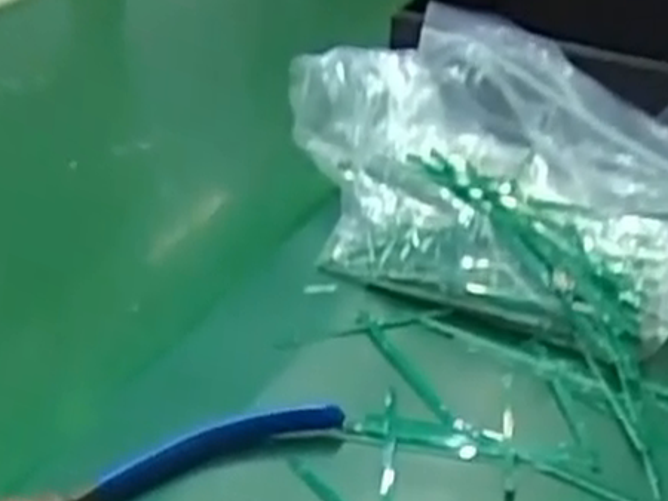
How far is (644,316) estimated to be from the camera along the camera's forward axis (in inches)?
19.71

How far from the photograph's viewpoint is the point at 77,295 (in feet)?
2.436

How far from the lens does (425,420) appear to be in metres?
0.461

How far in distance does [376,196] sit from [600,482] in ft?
0.632

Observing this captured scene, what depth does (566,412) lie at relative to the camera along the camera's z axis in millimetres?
470

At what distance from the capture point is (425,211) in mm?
550

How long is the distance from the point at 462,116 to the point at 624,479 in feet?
0.720

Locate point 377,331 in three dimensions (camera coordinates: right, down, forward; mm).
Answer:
(20, 37, 520)

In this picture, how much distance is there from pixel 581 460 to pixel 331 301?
15.4 cm

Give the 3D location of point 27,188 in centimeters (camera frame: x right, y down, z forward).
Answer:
(-18.4, -3.7, 70.1)

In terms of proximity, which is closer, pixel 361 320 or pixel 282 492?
pixel 282 492

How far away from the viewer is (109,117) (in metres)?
1.345

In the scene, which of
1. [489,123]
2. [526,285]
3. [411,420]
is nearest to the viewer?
[411,420]

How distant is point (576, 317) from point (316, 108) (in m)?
0.199

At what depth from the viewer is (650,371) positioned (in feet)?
1.607

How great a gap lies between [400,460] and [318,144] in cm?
23.9

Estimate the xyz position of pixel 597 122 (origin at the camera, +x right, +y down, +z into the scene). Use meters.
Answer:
(0.117, -0.057, 0.513)

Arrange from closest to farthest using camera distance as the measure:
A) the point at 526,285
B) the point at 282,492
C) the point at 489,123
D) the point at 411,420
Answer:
the point at 282,492, the point at 411,420, the point at 526,285, the point at 489,123

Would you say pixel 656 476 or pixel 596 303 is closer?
pixel 656 476

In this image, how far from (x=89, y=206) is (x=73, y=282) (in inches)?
2.31

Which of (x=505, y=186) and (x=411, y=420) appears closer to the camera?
(x=411, y=420)

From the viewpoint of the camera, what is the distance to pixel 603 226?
1.752 ft

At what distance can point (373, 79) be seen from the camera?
61.1 cm
